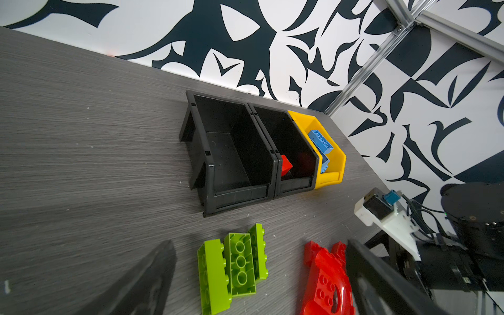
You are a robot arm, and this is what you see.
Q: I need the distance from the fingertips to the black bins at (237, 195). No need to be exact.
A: 16 centimetres
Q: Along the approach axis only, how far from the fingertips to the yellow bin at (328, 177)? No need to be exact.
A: 28 centimetres
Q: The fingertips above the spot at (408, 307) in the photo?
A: Yep
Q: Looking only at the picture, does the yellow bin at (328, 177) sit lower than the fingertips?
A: Nope
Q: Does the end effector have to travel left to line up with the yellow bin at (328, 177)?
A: Nope
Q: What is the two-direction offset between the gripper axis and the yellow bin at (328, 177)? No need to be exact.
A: Right 17 centimetres / down 15 centimetres
